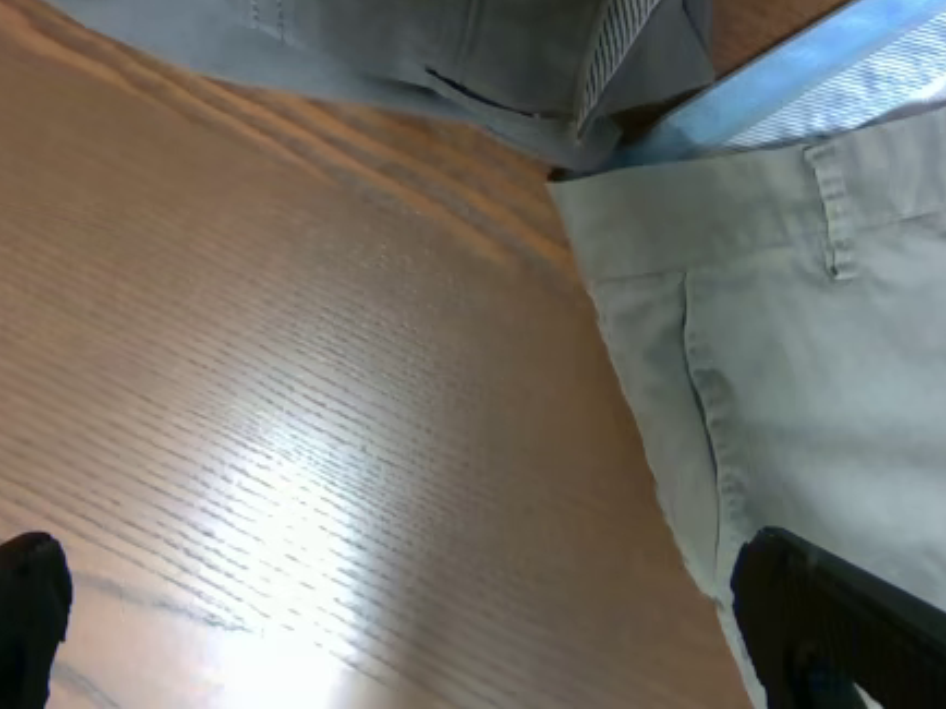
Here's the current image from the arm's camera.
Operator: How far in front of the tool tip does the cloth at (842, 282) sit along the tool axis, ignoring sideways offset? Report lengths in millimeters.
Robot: 179 millimeters
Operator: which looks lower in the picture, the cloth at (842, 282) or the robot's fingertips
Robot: the robot's fingertips
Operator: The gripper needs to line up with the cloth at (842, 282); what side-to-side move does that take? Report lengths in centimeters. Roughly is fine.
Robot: 17 centimeters right
